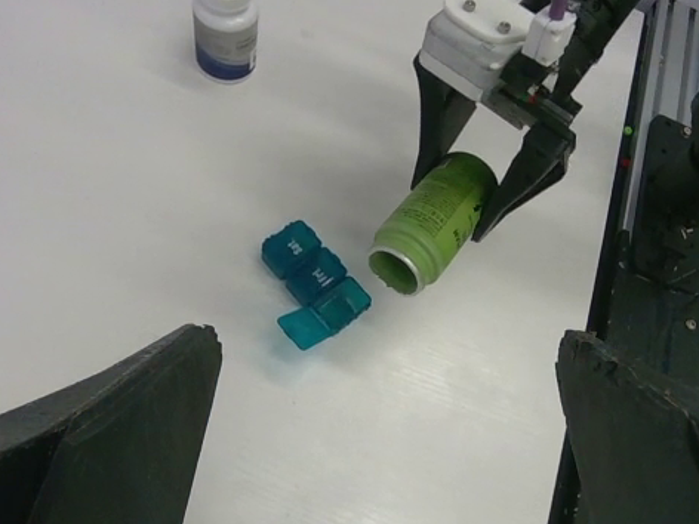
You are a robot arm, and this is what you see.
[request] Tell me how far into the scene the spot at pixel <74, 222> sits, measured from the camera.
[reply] Maybe 438 millimetres.
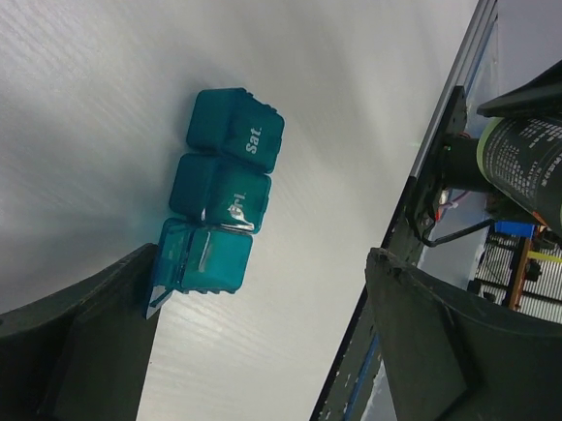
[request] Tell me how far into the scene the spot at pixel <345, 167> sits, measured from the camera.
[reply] Maybe 287 millimetres.
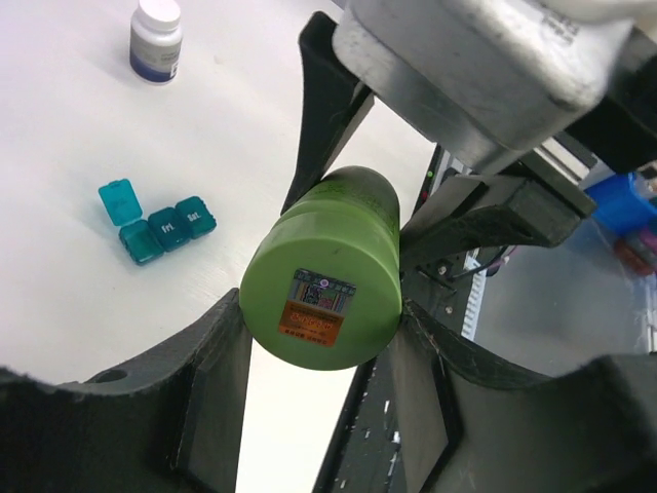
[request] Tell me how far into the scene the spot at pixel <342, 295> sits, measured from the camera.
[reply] Maybe 120 millimetres.
